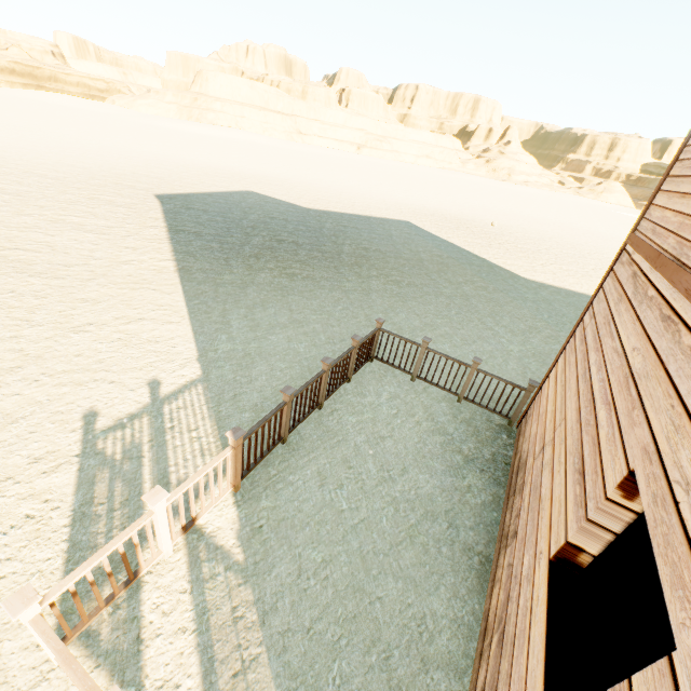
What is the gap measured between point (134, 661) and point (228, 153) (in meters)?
43.5

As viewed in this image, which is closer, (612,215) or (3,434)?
(3,434)

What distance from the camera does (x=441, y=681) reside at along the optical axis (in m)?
3.21

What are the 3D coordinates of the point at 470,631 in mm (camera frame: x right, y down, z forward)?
(1299, 2974, 3598)

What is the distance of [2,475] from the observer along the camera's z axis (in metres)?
4.13

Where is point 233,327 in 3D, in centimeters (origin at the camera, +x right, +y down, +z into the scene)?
(-253, -40, 782)

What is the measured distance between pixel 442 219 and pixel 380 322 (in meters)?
21.1

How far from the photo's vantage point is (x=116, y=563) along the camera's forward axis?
3.57 meters

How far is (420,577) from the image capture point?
13.0 ft

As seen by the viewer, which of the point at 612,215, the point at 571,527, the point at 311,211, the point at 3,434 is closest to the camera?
the point at 571,527

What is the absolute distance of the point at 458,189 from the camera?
1961 inches

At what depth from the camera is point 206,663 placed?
305 centimetres

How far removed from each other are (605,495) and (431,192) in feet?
139

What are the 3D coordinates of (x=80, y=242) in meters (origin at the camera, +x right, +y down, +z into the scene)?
(-7.99, -3.11, 10.41)

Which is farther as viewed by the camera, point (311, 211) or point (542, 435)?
point (311, 211)

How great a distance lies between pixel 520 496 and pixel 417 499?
1.32 metres

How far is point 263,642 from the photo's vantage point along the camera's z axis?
3.23 metres

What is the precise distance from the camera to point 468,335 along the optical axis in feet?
31.4

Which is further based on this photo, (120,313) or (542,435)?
(120,313)

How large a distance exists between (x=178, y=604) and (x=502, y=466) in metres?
4.78

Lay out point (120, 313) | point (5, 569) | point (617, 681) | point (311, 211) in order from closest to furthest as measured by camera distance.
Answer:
point (617, 681) → point (5, 569) → point (120, 313) → point (311, 211)

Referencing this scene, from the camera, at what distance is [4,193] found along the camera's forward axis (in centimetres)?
1307

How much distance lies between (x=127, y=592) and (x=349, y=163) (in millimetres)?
61736
